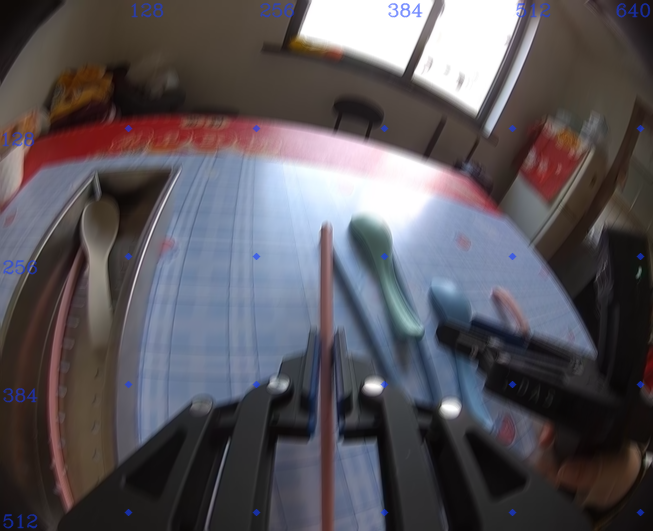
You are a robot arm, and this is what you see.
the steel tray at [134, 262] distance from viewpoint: 101 mm.
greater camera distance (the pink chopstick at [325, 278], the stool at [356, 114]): The stool.
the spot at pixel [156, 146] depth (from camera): 268 mm.
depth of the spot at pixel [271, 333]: 145 mm.
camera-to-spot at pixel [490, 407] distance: 144 mm.
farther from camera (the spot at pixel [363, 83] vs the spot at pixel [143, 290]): The spot at pixel [363, 83].
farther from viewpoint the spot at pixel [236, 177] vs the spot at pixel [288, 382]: The spot at pixel [236, 177].
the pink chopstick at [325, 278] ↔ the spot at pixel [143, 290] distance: 110 mm.
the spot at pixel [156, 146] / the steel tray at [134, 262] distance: 282 mm.
